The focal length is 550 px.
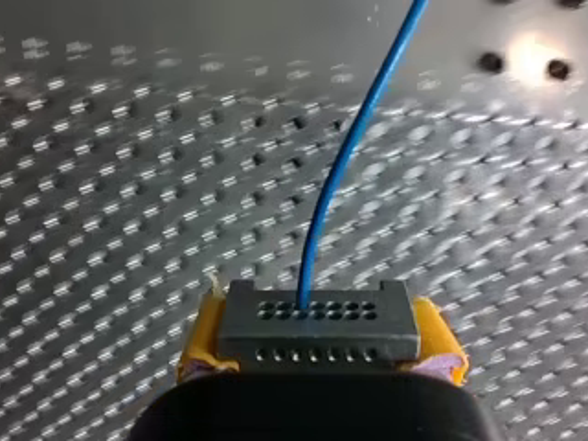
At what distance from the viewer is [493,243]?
282 millimetres

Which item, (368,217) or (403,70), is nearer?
(403,70)

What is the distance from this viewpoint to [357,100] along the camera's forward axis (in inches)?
10.20

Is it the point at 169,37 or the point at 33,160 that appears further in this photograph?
the point at 33,160

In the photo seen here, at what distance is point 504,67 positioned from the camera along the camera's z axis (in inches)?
9.87

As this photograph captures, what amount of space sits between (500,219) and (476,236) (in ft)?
0.047

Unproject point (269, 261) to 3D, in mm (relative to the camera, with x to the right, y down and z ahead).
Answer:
(-13, 22, 291)

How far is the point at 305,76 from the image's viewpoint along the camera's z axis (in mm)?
256

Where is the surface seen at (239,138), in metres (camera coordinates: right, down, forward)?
(-0.026, -0.039, 0.268)

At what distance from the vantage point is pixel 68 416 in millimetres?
335

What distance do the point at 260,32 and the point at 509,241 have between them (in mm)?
160

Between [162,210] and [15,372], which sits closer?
[162,210]

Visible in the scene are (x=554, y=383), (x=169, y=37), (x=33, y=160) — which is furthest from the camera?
(x=554, y=383)

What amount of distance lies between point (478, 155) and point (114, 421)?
0.848 feet

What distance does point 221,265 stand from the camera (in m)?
0.294

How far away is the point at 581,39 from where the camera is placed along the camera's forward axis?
245 millimetres

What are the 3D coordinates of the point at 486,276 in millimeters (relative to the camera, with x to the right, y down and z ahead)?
(101, 30, 289)

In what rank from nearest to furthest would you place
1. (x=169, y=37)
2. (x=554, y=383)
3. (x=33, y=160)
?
(x=169, y=37), (x=33, y=160), (x=554, y=383)

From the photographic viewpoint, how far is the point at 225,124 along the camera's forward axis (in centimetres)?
26.6

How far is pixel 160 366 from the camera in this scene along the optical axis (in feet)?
1.045

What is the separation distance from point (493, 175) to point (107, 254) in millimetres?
201

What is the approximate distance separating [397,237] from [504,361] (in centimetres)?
9.8

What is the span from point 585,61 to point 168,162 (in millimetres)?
199
